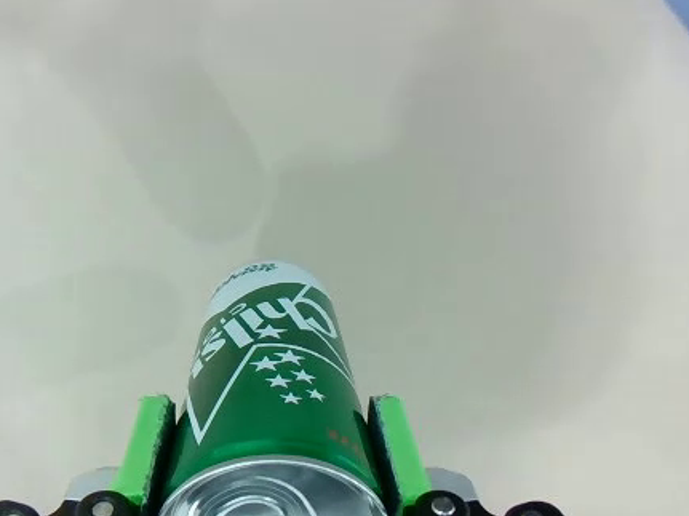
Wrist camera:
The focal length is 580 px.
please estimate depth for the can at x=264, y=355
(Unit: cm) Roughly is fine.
Depth: 13 cm.
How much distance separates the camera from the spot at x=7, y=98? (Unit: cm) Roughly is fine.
It's 24 cm away.
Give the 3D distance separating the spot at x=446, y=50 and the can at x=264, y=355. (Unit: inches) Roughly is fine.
Roughly 9 in.
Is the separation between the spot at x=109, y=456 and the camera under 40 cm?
Yes
